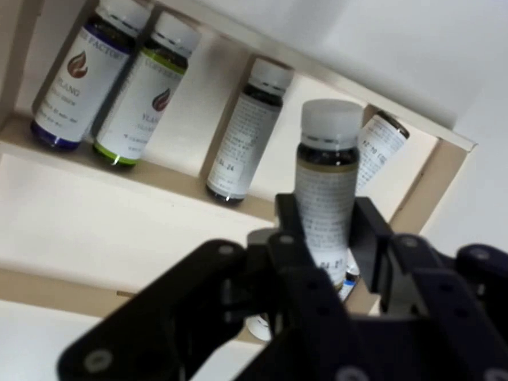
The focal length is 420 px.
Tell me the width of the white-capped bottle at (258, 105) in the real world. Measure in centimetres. approx. 2.3 centimetres
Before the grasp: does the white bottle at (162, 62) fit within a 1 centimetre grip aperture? no
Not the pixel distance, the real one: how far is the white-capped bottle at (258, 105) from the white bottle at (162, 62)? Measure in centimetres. approx. 5.2 centimetres
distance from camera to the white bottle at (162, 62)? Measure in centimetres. approx. 19.4 centimetres
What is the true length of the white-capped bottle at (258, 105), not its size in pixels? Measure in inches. approx. 3.1 inches
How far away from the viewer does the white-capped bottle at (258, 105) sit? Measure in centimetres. approx. 21.5 centimetres
